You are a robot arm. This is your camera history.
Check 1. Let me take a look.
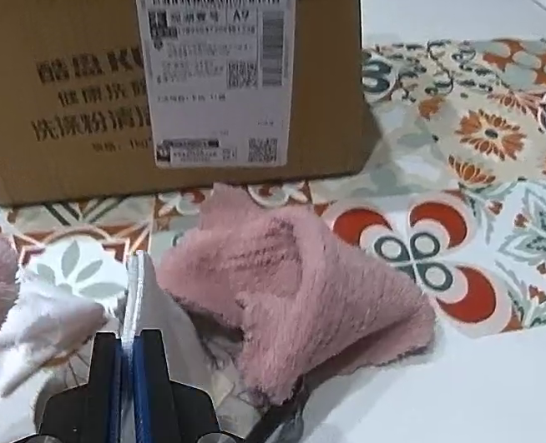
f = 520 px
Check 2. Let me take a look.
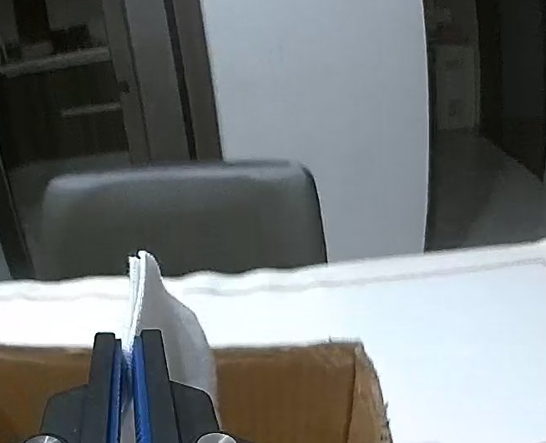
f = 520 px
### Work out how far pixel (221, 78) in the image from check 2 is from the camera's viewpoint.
1.282 m.

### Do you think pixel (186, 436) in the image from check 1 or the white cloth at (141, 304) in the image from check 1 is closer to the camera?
Pixel (186, 436) in the image from check 1.

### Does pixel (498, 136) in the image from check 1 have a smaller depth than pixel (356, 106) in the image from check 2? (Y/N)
Y.

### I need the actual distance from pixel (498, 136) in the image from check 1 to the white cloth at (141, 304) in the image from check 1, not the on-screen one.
0.281 m.

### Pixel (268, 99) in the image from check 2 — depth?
1.309 m.

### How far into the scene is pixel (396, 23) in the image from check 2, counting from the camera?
1.238 m.

